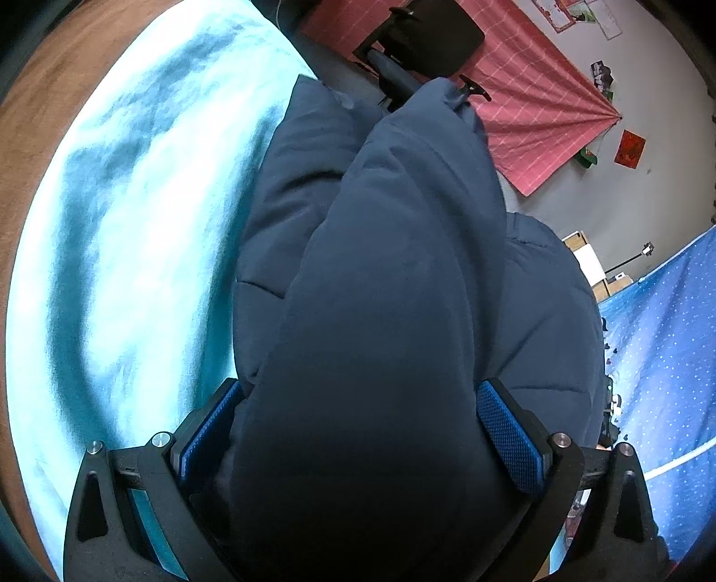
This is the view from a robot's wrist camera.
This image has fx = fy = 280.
Along the optical axis, the spot at (509,94) is offset behind the spot at (219,407) by 99.4 cm.
The camera's distance to the spot at (576,217) comes out to 176.9 cm.
With the spot at (129,379) set to zero depth, the spot at (559,216) sits at 171.6 cm.
The spot at (503,121) is farther from the camera than the spot at (214,436) by 117.3 cm.
